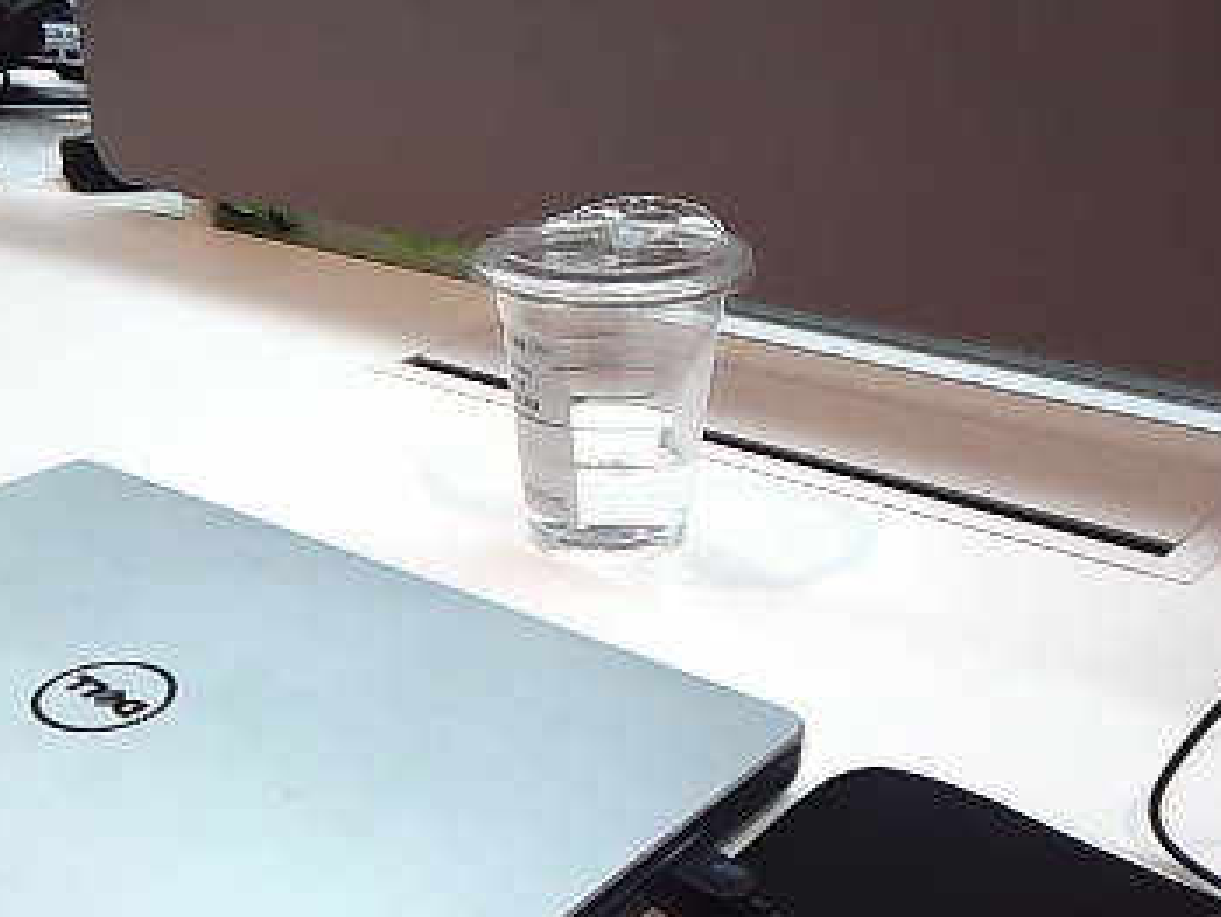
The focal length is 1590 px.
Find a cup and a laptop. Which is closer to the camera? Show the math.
Cup: at (613, 288), depth ~ 51.3 cm
Laptop: at (155, 820), depth ~ 39.1 cm
Depths: 39.1 < 51.3
Closer: laptop
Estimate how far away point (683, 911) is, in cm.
37.1
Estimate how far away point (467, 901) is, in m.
0.36
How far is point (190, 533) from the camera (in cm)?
54.9
